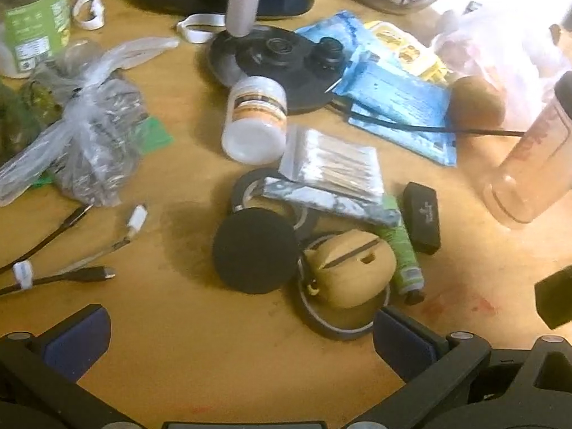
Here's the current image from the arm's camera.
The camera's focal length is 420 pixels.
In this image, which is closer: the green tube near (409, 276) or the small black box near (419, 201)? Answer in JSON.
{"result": "green tube"}
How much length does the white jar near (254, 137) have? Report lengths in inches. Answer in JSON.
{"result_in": 2.9}
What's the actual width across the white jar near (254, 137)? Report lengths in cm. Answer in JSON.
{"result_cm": 4.7}
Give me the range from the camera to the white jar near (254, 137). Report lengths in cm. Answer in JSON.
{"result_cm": 31.6}
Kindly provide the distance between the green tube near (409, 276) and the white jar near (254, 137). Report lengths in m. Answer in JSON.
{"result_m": 0.158}
